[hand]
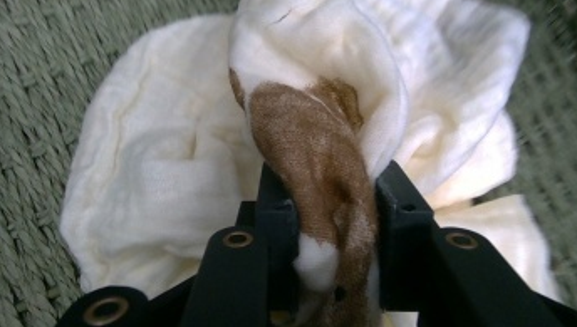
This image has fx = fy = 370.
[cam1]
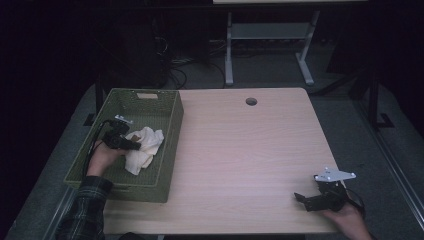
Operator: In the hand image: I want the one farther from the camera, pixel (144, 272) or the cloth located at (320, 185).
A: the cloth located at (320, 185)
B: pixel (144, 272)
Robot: B
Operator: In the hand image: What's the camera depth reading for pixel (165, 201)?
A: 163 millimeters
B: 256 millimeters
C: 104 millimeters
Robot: C
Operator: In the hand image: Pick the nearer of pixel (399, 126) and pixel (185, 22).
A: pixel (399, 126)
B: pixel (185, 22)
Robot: A
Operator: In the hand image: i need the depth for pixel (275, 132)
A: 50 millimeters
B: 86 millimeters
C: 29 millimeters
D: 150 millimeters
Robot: B
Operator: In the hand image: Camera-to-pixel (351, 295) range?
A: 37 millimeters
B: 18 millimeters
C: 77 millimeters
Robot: C
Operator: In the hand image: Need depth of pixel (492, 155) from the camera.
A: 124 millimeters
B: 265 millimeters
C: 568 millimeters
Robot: A
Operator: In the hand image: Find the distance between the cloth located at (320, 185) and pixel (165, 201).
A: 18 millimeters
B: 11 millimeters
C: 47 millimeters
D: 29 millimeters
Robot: C
